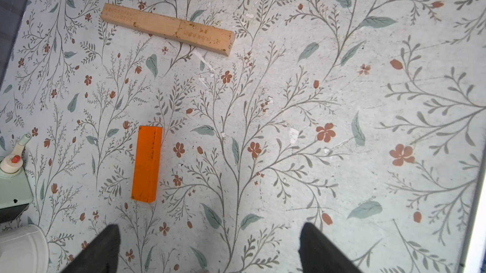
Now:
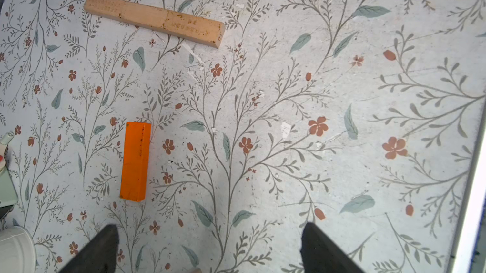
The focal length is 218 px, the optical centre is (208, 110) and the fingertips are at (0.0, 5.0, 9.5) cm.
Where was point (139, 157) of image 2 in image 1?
[150, 159]
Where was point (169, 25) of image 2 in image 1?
[181, 34]
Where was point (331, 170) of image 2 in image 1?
[339, 176]
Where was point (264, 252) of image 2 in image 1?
[272, 255]
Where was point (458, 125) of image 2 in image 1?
[466, 133]
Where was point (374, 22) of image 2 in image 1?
[381, 32]
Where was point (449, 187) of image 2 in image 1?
[457, 194]
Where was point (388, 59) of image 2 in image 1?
[395, 68]
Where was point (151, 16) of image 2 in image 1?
[164, 25]
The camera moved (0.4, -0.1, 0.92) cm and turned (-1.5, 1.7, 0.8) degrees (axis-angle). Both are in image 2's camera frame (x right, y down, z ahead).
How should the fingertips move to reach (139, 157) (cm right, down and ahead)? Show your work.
Same point in image 1: (150, 159)
Lens distortion: small
Corrected for the turn = (150, 159) rotated by (1.5, -1.7, -0.8) degrees = (144, 154)
Parallax in x = 144 − 139 = 5 px, too small to triangulate
Depth ≈ 26.3 cm
Right of the camera ≈ -8.3 cm
Down from the camera ≈ 5.3 cm
Offset = (right, down, depth) − fingertips = (-8.3, 5.3, 26.3) − (0.0, 5.0, 9.5) = (-8.3, 0.3, 16.8) cm
Would closing now pinch that exact spot? no
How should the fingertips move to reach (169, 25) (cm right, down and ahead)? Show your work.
Same point in image 1: (181, 34)
Lens distortion: small
Corrected for the turn = (181, 34) rotated by (1.5, -1.7, -0.8) degrees = (173, 28)
Parallax in x = 173 − 169 = 4 px, too small to triangulate
Depth ≈ 26.8 cm
Right of the camera ≈ -4.7 cm
Down from the camera ≈ -9.8 cm
Offset = (right, down, depth) − fingertips = (-4.7, -9.8, 26.8) − (0.0, 5.0, 9.5) = (-4.7, -14.8, 17.3) cm
Would closing now pinch that exact spot? no
